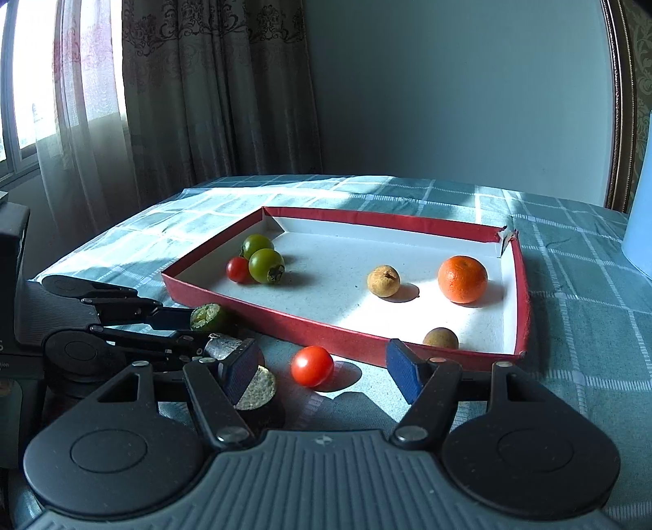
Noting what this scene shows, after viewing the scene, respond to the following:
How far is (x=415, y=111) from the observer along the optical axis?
1.00 meters

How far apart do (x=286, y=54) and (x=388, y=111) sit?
1.731 feet

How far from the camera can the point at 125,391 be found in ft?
0.23

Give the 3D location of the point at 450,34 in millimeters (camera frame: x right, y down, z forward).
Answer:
(444, -821, 748)

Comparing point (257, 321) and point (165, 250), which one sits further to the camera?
point (165, 250)

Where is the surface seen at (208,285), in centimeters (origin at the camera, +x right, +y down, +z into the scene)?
(-12.0, 1.5, 30.9)

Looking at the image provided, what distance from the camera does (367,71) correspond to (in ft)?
3.37

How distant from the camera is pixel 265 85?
1097 millimetres

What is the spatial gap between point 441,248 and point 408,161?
0.92 m

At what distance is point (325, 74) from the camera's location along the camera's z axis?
45.19 inches

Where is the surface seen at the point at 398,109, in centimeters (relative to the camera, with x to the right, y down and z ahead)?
(29.3, -62.5, 103.5)

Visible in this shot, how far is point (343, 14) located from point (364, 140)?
58.6cm

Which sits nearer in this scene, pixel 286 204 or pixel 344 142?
pixel 286 204

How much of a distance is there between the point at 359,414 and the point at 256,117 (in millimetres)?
1119

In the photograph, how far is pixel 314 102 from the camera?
1.25 metres

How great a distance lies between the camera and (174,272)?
0.29 m

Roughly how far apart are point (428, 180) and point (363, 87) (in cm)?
75.2

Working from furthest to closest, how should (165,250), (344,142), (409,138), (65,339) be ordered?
(344,142)
(409,138)
(165,250)
(65,339)

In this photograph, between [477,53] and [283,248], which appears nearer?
[283,248]

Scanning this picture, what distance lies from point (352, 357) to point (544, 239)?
1.039 feet

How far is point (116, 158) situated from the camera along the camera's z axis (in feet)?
2.56

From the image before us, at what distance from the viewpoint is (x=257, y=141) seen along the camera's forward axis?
1.06m

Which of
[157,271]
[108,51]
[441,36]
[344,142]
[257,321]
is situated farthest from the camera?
[344,142]
